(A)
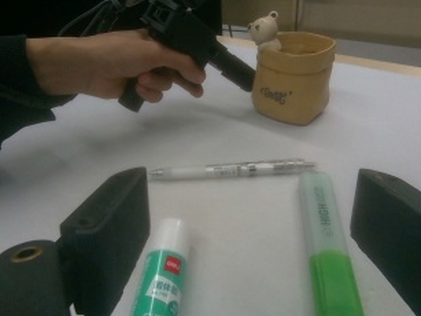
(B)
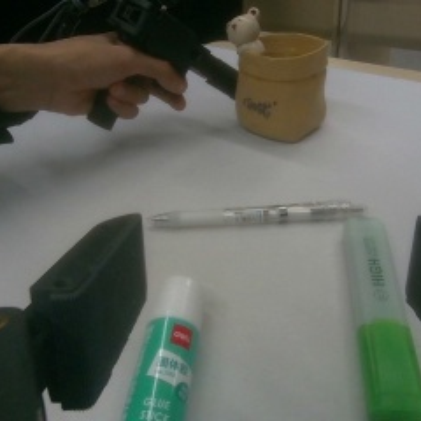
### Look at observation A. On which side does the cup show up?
Right.

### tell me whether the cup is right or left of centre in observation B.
Right.

